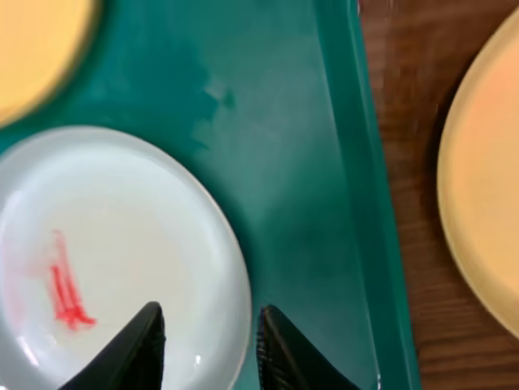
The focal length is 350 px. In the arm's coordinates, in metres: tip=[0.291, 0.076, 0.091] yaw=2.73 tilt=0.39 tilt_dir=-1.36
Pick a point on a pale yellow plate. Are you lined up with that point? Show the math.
Pale yellow plate: pixel (498, 147)
Going straight down, the gripper lands at: (252, 237)
Offset right in the image ≈ 0.110 m
Offset up in the image ≈ 0.049 m
Image right, in the arm's axes = (cos(yaw), sin(yaw)) = (cos(2.73), sin(2.73)) = (-0.916, 0.400)
Image up, in the arm's axes = (-sin(yaw), cos(yaw)) = (-0.400, -0.916)
Move = offset right × image right + offset up × image up = 0.110 × (-0.916, 0.400) + 0.049 × (-0.400, -0.916) = (-0.120, -0.001) m
Target = tip + move = (0.291, 0.076) + (-0.120, -0.001) = (0.171, 0.075) m
Distance to move = √((-0.120)² + (-0.001)²) = 0.120 m
Lined up (within 0.02 m)? 0.120 ≥ 0.02, so no
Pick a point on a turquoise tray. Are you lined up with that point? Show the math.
Turquoise tray: pixel (227, 79)
Going straight down, the gripper lands at: (252, 237)
Offset right in the image ≈ -0.015 m
Offset up in the image ≈ 0.085 m
Image right, in the arm's axes = (cos(yaw), sin(yaw)) = (cos(2.73), sin(2.73)) = (-0.916, 0.400)
Image up, in the arm's axes = (-sin(yaw), cos(yaw)) = (-0.400, -0.916)
Move = offset right × image right + offset up × image up = -0.015 × (-0.916, 0.400) + 0.085 × (-0.400, -0.916) = (-0.020, -0.084) m
Target = tip + move = (0.291, 0.076) + (-0.020, -0.084) = (0.271, -0.008) m
Distance to move = √((-0.020)² + (-0.084)²) = 0.086 m
Lined up (within 0.02 m)? 0.086 ≥ 0.02, so no
